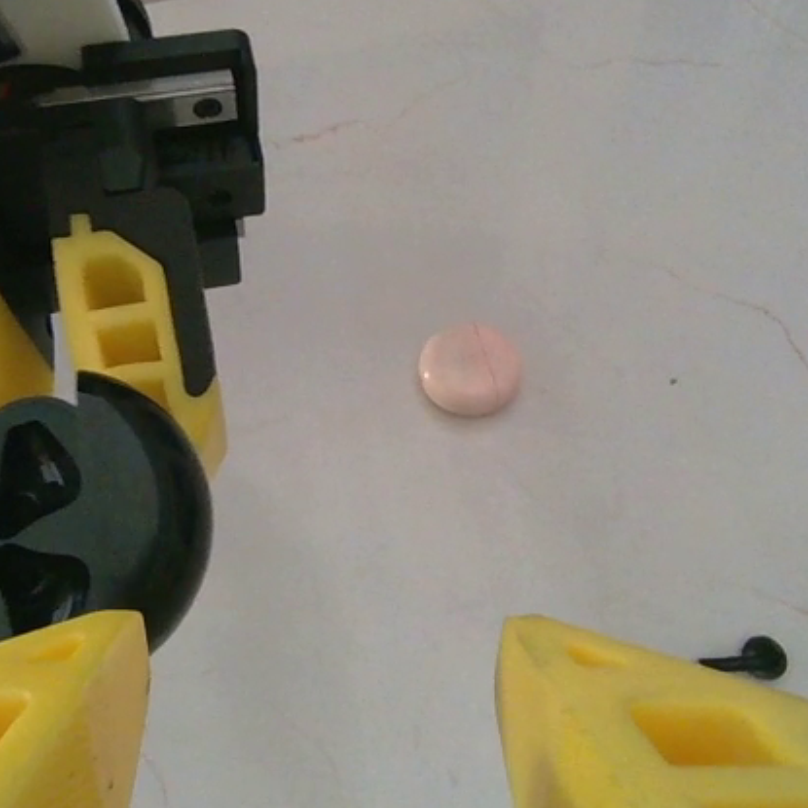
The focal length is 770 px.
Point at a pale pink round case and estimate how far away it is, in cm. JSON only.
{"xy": [472, 372], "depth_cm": 37.0}
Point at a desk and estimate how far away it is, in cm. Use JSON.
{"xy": [629, 143], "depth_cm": 47.3}
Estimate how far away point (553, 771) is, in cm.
7.3
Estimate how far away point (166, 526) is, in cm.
10.9
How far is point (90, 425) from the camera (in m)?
0.117
